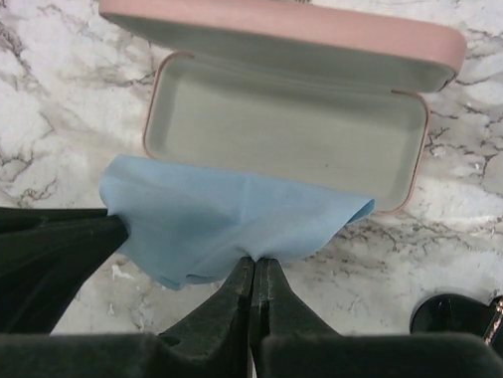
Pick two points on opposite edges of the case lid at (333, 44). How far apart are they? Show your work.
Actual span ~ 15.6 cm
Endpoints: (99, 9), (462, 64)
Span in pixels = sqrt((462 - 99)**2 + (64 - 9)**2) = 367 px
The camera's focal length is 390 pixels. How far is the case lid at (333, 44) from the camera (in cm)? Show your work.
Distance = focal length * actual span / span in pixels = 390 * 15.6 / 367 = 16.6 cm
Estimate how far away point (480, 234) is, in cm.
21.8
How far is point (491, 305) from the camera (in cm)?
20.8
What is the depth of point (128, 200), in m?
0.171
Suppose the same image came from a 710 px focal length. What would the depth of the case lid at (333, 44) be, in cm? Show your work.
Distance = focal length * actual span / span in pixels = 710 * 15.6 / 367 = 30.2 cm
